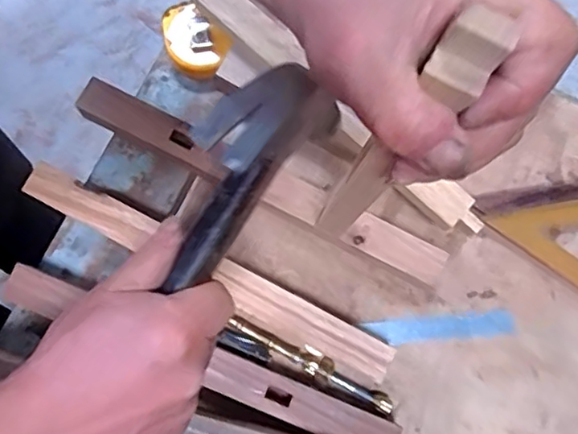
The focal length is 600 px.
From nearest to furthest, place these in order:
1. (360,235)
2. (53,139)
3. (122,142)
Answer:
(360,235) → (122,142) → (53,139)

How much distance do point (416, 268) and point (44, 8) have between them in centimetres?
118.5

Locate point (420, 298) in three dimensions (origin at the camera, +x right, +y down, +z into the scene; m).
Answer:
(0.110, 0.068, 0.513)

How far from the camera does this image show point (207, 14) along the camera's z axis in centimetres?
51.1

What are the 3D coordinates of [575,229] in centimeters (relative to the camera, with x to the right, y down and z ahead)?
(24.6, 1.1, 52.9)

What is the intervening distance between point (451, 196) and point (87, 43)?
1.06 metres

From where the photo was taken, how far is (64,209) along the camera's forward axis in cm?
48.5

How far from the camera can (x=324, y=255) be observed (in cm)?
51.9

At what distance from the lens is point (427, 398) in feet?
1.64

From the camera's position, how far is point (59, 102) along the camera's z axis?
1280 millimetres

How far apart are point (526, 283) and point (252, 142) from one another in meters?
0.35

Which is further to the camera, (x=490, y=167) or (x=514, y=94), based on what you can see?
(x=490, y=167)

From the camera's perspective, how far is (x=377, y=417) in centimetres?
47.4

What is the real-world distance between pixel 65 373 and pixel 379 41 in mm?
205

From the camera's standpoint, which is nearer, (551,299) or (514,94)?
(514,94)

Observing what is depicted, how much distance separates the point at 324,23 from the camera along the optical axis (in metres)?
0.23

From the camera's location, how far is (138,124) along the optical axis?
1.614 ft

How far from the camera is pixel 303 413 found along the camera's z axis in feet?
1.53

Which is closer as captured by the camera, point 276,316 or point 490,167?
point 276,316

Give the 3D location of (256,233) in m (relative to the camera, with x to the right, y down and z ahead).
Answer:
(-0.028, 0.014, 0.518)

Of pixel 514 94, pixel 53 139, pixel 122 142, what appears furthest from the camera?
pixel 53 139

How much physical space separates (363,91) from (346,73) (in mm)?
10
